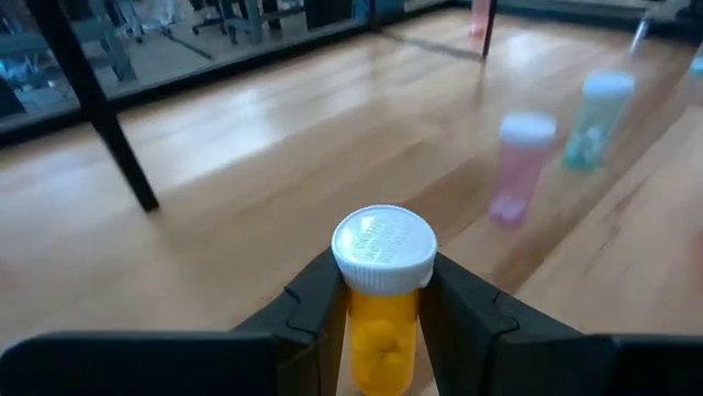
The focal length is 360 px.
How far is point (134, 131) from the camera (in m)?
0.344
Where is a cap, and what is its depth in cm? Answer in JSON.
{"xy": [385, 240], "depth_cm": 8.9}
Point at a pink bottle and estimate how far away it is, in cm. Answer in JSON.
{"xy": [528, 128], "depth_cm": 17.7}
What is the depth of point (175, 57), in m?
3.267
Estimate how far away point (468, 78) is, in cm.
39.1
